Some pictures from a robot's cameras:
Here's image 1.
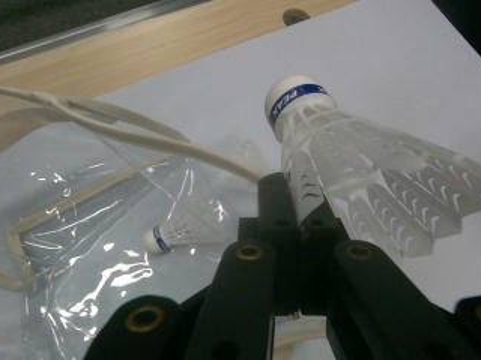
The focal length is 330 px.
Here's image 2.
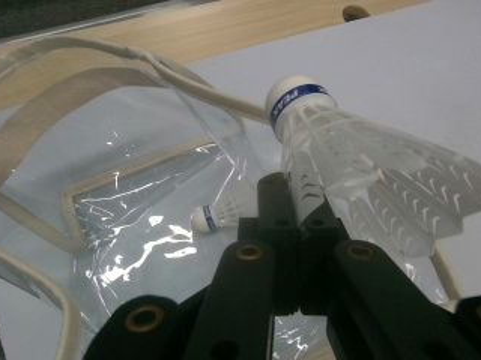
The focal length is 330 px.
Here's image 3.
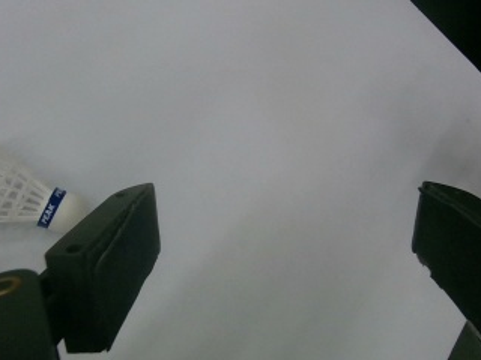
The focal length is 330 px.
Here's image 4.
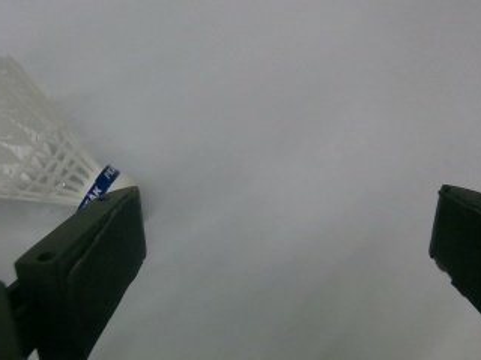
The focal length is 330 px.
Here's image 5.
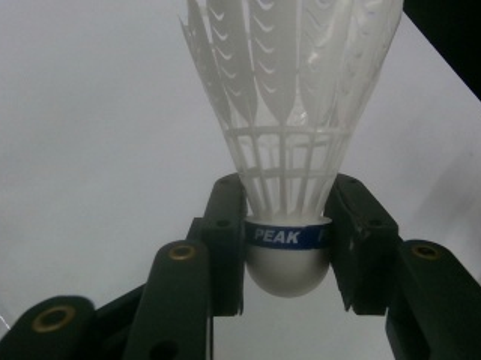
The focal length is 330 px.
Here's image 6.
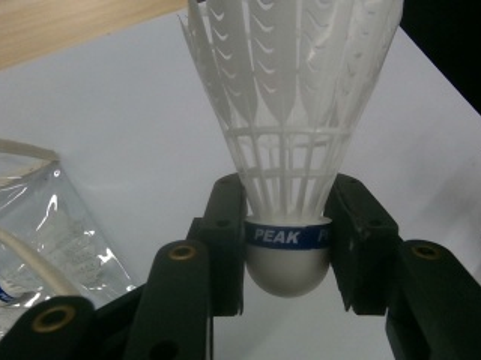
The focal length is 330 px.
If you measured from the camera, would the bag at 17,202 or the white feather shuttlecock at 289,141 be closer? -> The white feather shuttlecock.
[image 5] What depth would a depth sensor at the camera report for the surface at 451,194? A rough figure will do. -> 351mm.
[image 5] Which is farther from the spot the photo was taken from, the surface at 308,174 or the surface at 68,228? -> The surface at 68,228.
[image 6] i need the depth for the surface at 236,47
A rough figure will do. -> 70mm.
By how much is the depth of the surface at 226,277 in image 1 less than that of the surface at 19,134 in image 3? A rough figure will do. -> 166mm.
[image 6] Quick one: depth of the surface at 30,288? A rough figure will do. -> 256mm.
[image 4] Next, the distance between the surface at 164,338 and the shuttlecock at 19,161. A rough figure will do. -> 101mm.
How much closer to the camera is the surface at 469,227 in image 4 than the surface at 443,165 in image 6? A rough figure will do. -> 361mm.
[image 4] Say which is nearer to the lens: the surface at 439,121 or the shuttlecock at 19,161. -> The shuttlecock at 19,161.
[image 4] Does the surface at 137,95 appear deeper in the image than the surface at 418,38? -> No.
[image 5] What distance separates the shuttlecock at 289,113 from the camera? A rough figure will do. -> 75mm.
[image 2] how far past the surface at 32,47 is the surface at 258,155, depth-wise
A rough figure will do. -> 163mm.
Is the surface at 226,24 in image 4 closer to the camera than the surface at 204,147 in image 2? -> Yes.
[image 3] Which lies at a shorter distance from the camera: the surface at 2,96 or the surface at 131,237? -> The surface at 131,237.
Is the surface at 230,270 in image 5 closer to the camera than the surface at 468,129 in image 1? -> Yes.
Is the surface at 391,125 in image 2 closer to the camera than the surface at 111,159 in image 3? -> No.
